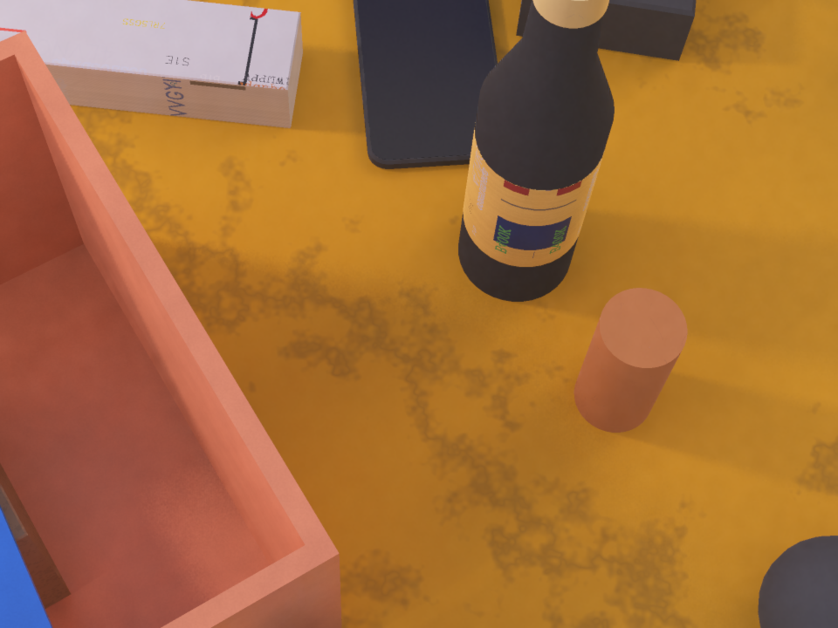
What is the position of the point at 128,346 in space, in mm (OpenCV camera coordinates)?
(-146, 16, 716)

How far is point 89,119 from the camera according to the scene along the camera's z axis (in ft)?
2.543

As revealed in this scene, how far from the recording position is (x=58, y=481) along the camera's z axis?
685 millimetres

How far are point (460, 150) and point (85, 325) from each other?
21.8cm

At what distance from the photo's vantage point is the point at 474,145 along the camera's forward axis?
64.9cm

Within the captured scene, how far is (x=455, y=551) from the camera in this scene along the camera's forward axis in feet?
2.234

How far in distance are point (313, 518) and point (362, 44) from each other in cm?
36.1

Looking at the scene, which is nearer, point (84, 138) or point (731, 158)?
point (84, 138)

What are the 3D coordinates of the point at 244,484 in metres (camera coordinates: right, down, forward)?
(-0.073, 0.071, 0.594)

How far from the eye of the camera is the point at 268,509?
1.833ft

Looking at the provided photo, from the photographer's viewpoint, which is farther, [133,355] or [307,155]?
[307,155]

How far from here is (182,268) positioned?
0.739m

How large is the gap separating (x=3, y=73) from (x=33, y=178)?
82 millimetres

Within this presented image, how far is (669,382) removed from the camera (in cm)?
72.3

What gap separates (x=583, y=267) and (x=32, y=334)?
0.285 meters

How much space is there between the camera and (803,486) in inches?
27.65

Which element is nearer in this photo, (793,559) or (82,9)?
(793,559)
